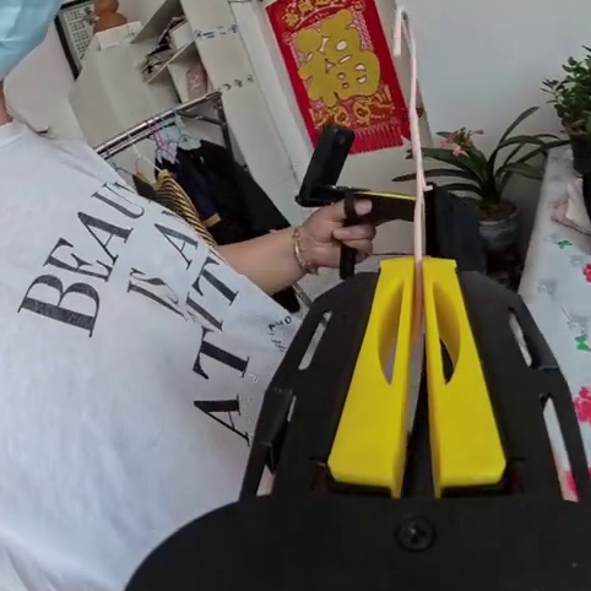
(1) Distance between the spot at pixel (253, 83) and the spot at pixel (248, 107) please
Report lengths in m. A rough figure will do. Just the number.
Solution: 0.2
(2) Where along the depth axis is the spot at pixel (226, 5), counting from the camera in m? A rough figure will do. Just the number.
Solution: 2.0
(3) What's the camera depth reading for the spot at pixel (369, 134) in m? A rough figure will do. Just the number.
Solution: 2.0
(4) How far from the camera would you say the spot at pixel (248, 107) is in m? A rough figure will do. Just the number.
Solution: 2.2
